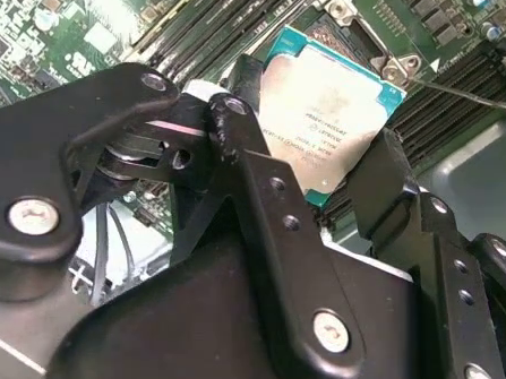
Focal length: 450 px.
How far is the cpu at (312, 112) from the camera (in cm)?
14.7
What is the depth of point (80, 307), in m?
0.062
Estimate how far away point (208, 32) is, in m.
0.235
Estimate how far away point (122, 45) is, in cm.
24.0
